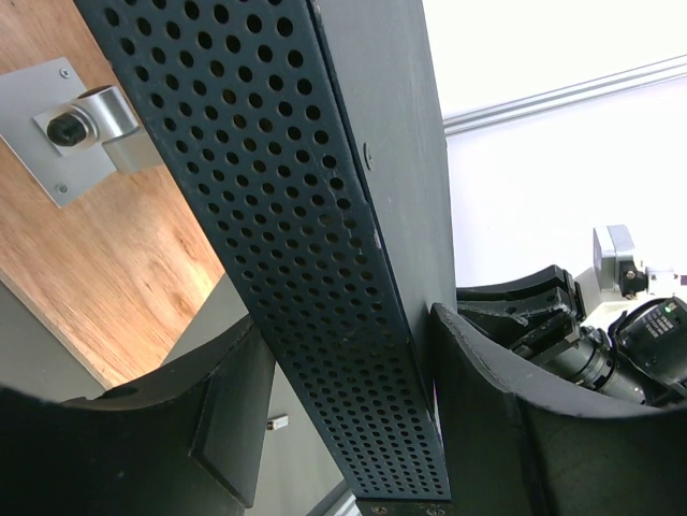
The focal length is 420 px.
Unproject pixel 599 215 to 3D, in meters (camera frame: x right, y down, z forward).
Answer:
(0.504, -0.087, 0.836)

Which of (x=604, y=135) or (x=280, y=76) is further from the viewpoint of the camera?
(x=604, y=135)

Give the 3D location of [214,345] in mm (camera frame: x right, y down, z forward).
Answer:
(-33, 21, 102)

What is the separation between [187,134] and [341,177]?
3.3 centimetres

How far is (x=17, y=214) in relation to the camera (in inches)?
12.24

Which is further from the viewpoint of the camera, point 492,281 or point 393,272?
point 492,281

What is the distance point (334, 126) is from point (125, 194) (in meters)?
0.390

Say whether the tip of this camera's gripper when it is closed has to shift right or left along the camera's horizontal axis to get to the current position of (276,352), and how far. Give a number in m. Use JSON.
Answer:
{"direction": "left", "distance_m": 0.023}

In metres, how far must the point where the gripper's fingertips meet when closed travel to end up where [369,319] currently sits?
0.039

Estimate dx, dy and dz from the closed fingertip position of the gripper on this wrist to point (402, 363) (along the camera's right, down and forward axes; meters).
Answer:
(0.014, 0.011, -0.030)

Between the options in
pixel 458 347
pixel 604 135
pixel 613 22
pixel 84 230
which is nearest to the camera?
pixel 458 347

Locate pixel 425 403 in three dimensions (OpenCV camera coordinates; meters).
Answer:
(0.024, 0.045, 0.130)

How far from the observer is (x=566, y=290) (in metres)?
0.351

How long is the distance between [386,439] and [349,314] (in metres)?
0.060

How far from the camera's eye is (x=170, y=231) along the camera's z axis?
0.453 m

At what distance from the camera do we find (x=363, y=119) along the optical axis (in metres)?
0.093

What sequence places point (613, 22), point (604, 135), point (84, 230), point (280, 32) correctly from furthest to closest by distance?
1. point (604, 135)
2. point (613, 22)
3. point (84, 230)
4. point (280, 32)

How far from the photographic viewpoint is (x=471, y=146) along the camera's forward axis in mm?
927

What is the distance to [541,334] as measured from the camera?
0.343 meters

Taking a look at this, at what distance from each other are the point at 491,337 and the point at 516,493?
31.3cm

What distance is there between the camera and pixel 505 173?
2.951ft

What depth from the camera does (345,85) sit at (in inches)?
3.19

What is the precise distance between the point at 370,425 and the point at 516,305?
25.4 centimetres

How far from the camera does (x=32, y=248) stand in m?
0.317

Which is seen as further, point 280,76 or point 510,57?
point 510,57

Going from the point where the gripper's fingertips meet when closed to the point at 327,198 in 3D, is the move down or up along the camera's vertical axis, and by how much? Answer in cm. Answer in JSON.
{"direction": "up", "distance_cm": 3.2}
